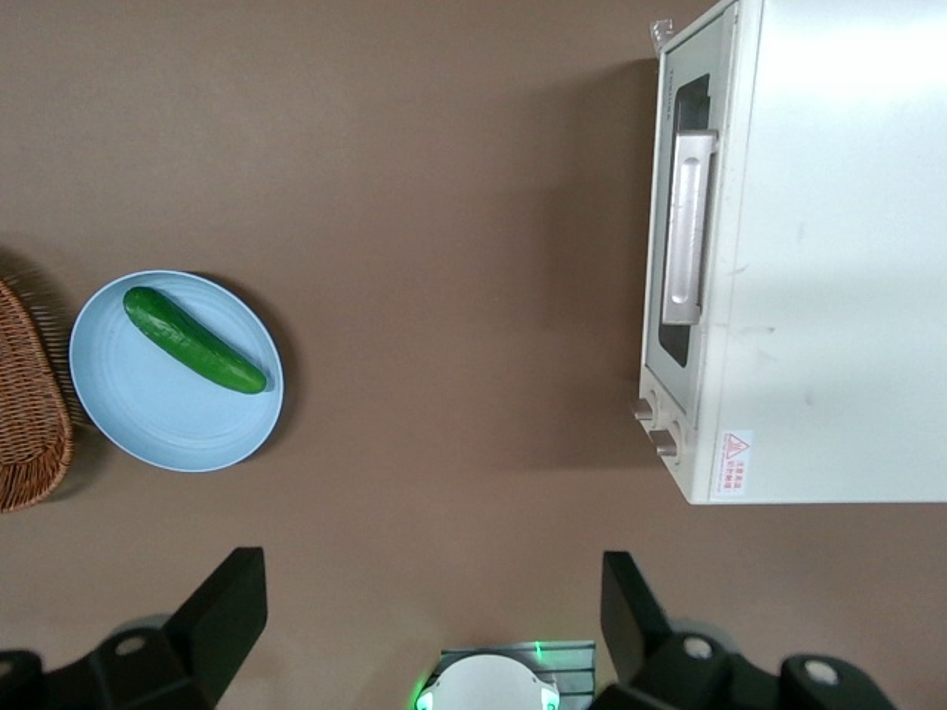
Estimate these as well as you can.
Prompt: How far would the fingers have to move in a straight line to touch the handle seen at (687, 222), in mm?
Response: 319 mm

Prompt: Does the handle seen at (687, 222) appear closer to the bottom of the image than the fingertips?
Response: no

